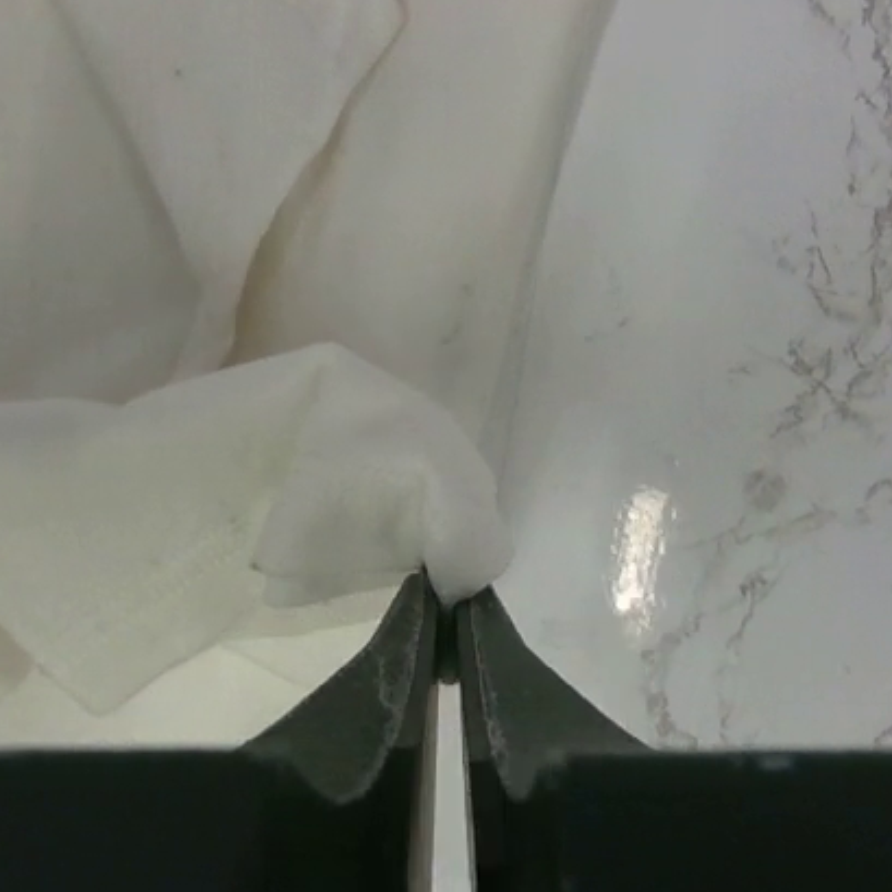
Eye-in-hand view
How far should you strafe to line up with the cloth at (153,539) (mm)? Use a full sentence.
Measured sideways from the fingers, the position of the cloth at (153,539) is 55mm to the left.
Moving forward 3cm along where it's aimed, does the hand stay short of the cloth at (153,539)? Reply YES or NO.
NO
